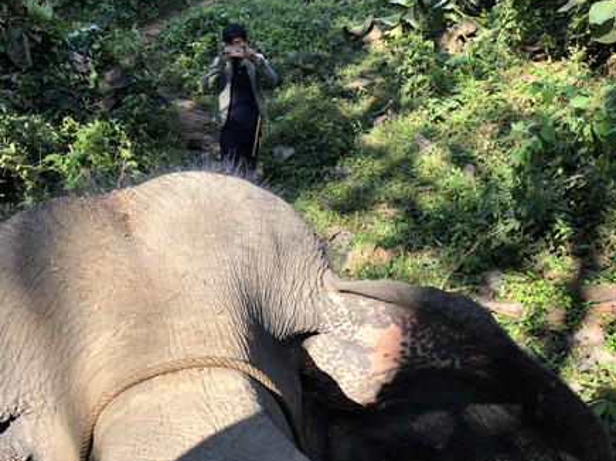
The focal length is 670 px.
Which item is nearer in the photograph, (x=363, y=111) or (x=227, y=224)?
(x=227, y=224)

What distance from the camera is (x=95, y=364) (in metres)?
1.59

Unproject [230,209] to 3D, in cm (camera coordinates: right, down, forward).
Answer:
(-23, -6, 193)

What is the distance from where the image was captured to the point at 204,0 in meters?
11.5

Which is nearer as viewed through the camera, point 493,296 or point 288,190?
point 493,296

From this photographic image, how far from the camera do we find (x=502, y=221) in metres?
4.13

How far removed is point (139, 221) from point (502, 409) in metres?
1.12

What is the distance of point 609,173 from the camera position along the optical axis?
408cm

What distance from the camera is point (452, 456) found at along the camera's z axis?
196 cm

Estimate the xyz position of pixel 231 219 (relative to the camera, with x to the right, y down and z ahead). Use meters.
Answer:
(-0.22, -0.03, 1.91)

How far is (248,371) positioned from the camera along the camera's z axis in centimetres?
156

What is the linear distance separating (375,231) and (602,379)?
184 centimetres

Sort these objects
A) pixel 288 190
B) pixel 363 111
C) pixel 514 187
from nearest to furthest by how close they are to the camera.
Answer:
pixel 514 187 → pixel 288 190 → pixel 363 111

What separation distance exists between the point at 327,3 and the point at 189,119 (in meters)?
3.80

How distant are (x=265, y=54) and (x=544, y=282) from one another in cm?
546

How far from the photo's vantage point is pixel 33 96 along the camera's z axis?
21.3 ft

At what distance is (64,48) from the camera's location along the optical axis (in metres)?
6.99

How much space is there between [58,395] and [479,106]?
15.5ft

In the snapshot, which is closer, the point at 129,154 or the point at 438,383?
the point at 438,383

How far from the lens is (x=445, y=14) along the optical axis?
6945mm

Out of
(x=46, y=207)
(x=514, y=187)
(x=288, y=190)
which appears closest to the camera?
(x=46, y=207)

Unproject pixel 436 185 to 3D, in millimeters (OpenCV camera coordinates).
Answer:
(936, -323, 4953)

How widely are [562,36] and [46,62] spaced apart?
4.94 m
